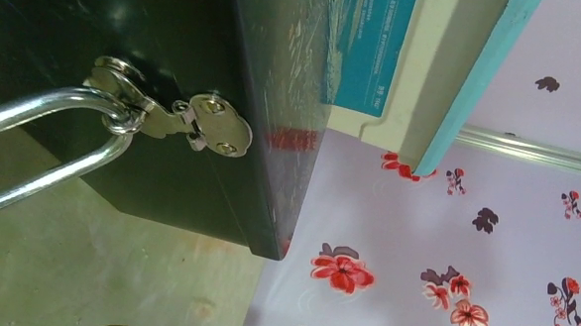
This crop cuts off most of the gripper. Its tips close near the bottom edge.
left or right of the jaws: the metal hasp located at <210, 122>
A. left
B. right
A
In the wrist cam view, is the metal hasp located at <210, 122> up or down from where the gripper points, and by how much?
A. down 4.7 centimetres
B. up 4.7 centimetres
B
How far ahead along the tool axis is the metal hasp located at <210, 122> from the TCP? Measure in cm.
1.1 centimetres.
